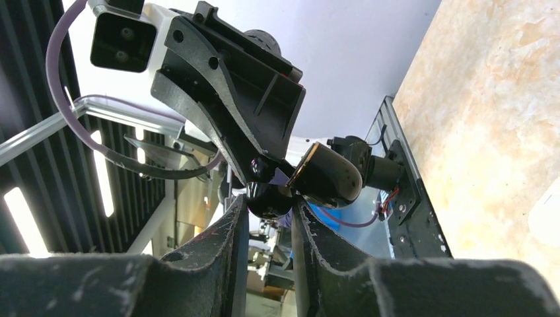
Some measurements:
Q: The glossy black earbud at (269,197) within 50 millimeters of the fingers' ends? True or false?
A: True
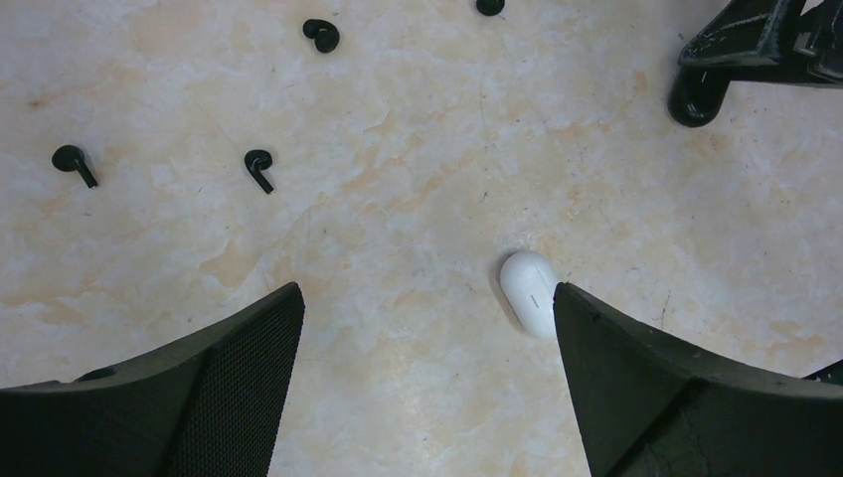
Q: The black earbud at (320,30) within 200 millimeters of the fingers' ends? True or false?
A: False
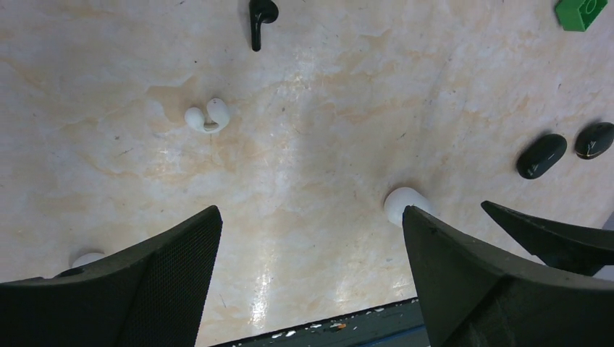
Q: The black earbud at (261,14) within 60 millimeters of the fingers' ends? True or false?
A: False
